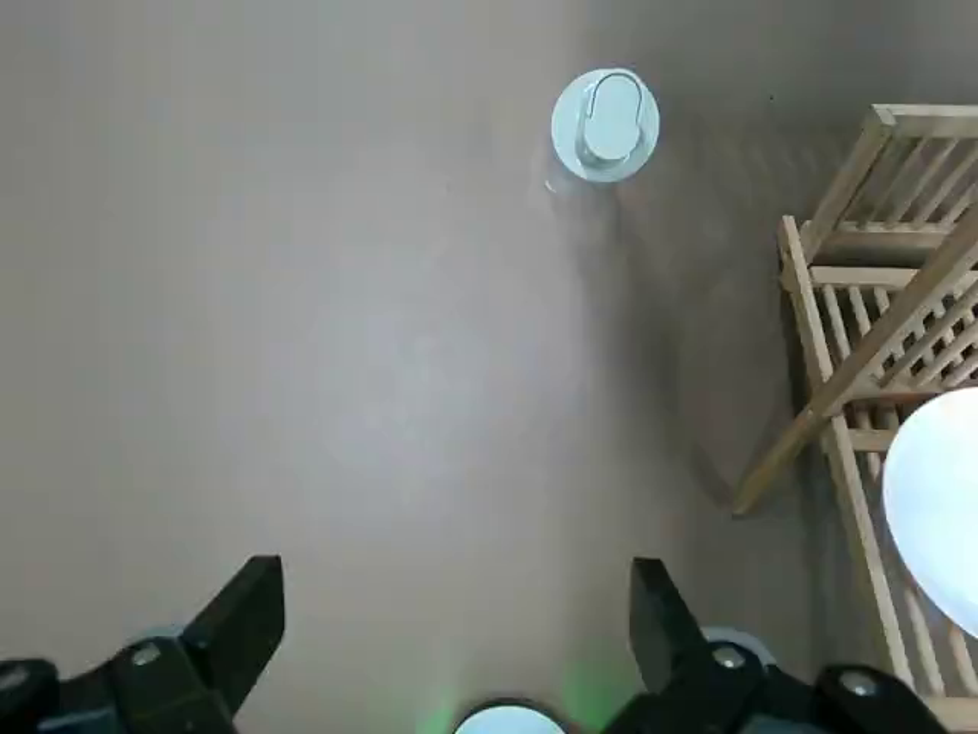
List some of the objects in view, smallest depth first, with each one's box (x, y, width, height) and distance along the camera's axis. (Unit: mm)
- white round object: [552, 69, 108, 115], 304 mm
- white round object: [883, 388, 95, 248], 422 mm
- wooden dish rack: [735, 106, 243, 625], 526 mm

